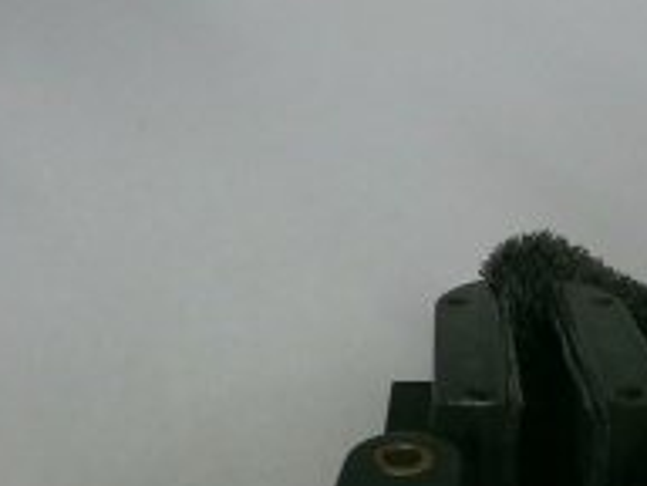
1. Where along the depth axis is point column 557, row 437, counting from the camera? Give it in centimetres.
Around 8.8 cm
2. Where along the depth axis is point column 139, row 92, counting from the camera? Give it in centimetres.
Around 19.9 cm
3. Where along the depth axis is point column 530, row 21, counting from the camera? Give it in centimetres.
Around 19.1 cm
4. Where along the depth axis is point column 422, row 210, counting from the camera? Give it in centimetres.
Around 16.4 cm
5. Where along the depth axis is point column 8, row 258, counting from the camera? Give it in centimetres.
Around 17.6 cm
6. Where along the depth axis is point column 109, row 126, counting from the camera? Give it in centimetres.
Around 19.4 cm
